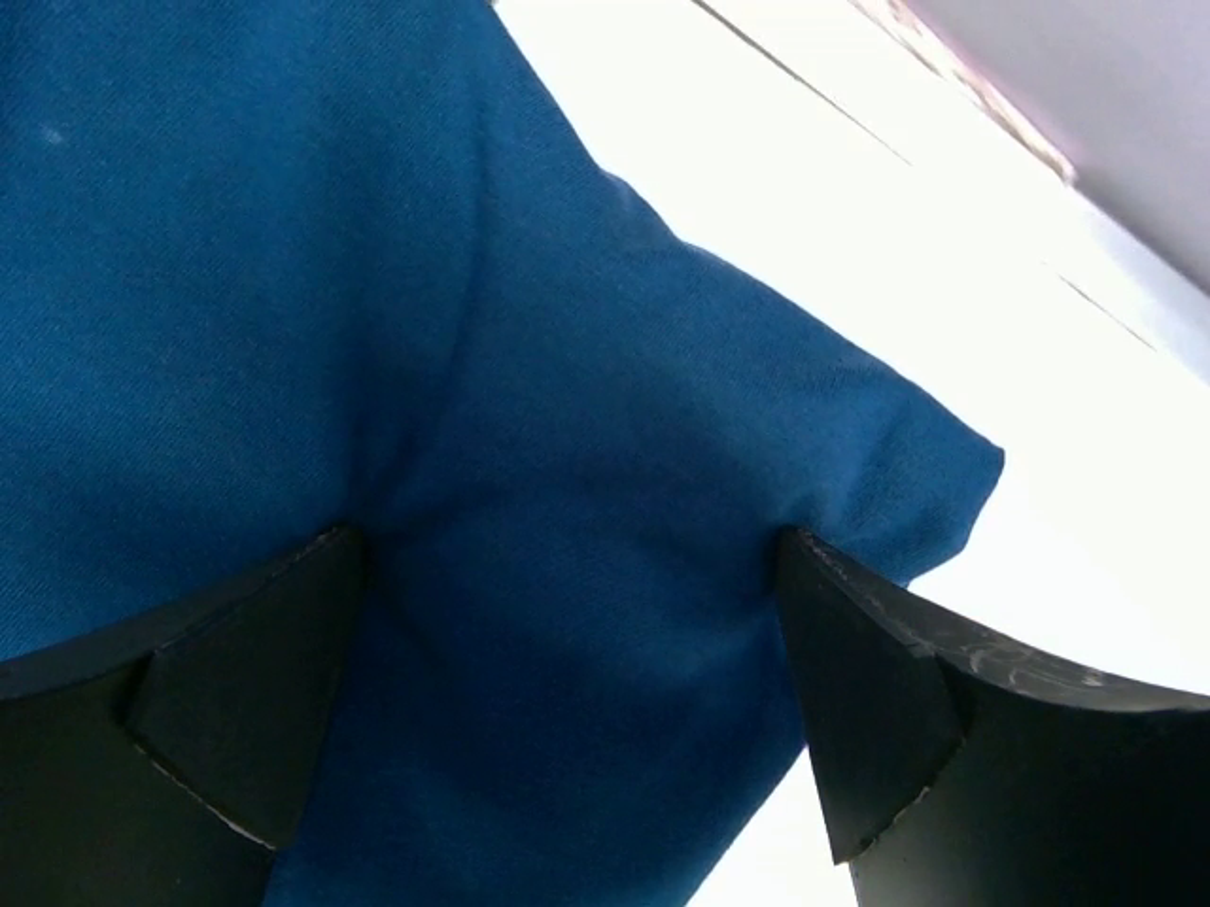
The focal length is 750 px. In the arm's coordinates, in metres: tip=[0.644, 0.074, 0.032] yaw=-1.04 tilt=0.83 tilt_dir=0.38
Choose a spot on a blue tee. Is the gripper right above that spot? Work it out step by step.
Blue tee: pixel (475, 475)
Where the gripper would land: (564, 544)
Offset right in the image ≈ -0.017 m
Offset up in the image ≈ 0.015 m
Image right, in the arm's axes = (cos(yaw), sin(yaw)) = (cos(-1.04), sin(-1.04)) = (0.506, -0.862)
Image up, in the arm's axes = (-sin(yaw), cos(yaw)) = (0.862, 0.506)
Move = offset right · image right + offset up · image up = -0.017 · (0.506, -0.862) + 0.015 · (0.862, 0.506) = (0.004, 0.022) m
Target = tip + move = (0.644, 0.074) + (0.004, 0.022) = (0.648, 0.096) m
Length of the move = √(0.004² + 0.022²) = 0.022 m
Lined up (within 0.02 m)? 0.022 ≥ 0.02, so no
